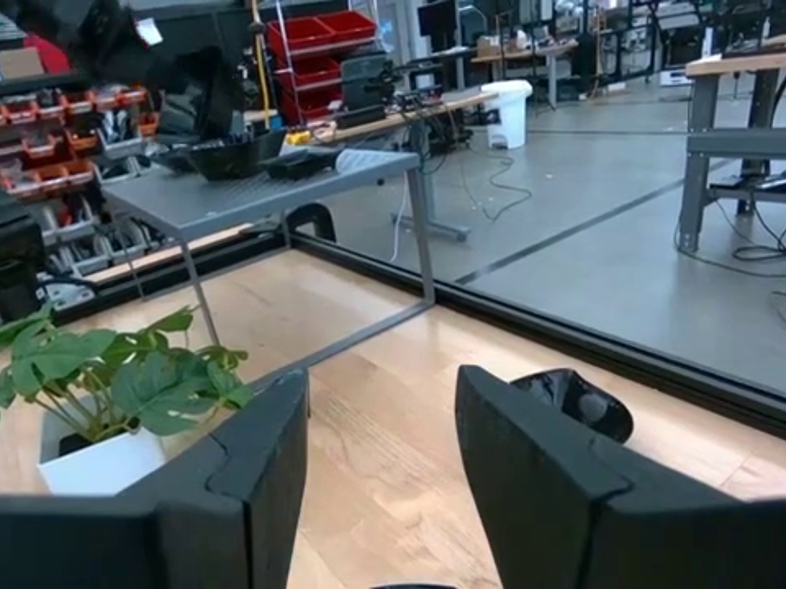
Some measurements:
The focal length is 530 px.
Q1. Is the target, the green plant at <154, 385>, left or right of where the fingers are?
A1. left

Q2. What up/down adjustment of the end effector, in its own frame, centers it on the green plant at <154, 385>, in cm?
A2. 9.7 centimeters down

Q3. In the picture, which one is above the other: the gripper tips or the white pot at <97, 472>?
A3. the gripper tips

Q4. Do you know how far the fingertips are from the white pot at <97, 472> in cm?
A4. 27.9 centimeters

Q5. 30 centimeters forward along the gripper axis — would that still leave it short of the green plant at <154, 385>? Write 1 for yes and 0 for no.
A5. 0

